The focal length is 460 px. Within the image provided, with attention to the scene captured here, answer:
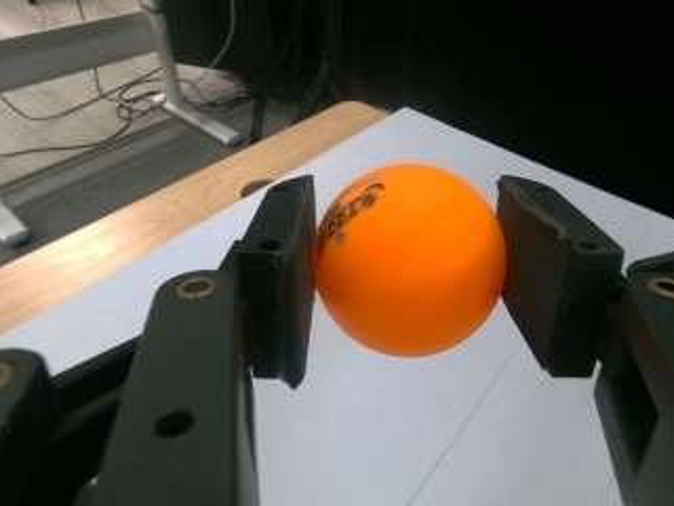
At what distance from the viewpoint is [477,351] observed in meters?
0.346

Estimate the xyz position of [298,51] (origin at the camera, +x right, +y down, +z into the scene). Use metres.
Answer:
(-0.145, -0.768, 1.759)

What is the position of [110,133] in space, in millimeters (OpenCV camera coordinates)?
(-906, -480, 1920)

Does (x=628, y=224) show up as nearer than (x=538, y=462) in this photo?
No

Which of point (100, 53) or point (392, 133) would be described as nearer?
point (392, 133)

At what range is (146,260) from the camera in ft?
1.369

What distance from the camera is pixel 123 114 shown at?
80.26 inches

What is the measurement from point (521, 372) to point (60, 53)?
1.846 meters

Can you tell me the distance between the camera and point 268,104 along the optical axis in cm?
212.4

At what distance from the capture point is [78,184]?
1661 mm

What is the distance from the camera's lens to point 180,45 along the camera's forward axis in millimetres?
1912

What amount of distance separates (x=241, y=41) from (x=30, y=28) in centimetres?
165.8

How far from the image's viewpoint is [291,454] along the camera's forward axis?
11.40 inches

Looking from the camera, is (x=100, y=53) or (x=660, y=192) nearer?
(x=660, y=192)

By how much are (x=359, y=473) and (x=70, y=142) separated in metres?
1.983

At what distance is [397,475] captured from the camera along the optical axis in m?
0.279

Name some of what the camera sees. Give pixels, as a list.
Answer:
- ball [409,258]

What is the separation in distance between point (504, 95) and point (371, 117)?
799mm
